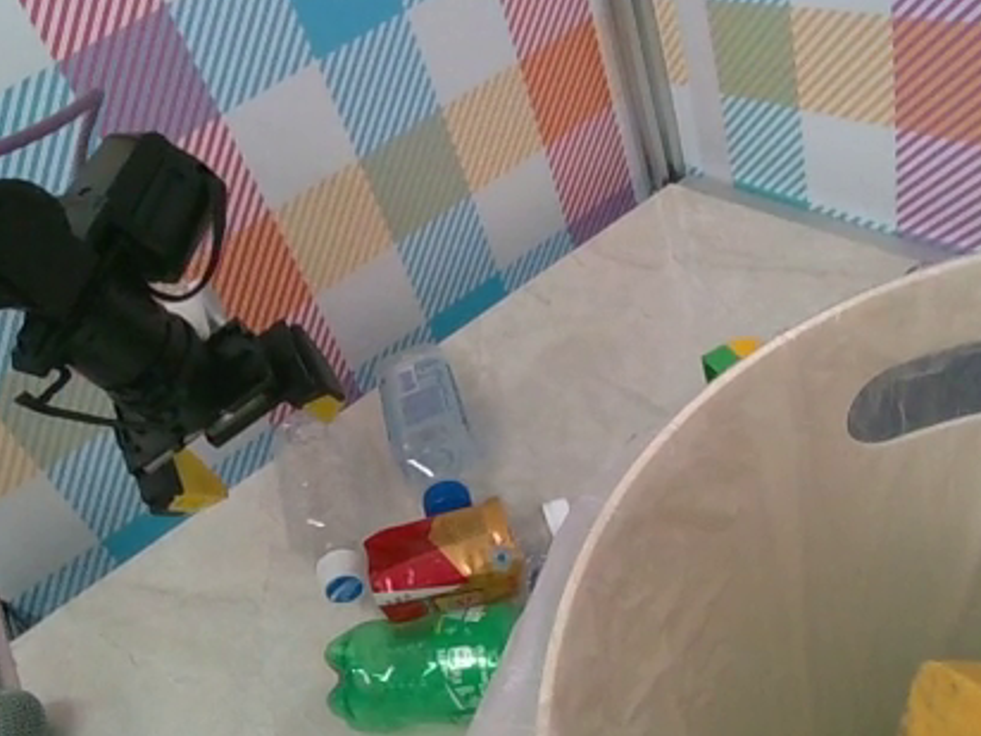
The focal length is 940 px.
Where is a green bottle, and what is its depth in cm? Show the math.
Pixel: (408, 672)
Edges: (417, 622), (431, 721)
Size in pixels = sqrt((431 - 417)^2 + (721 - 622)^2) = 100 px
Actual size: about 5.3 cm
Depth = focal length * actual size / size in pixels = 940 * 5.3 / 100 = 49.8 cm
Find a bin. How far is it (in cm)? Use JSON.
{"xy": [941, 472], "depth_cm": 27.8}
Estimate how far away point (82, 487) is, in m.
0.765
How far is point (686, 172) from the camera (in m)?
0.930
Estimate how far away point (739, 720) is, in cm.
28.4
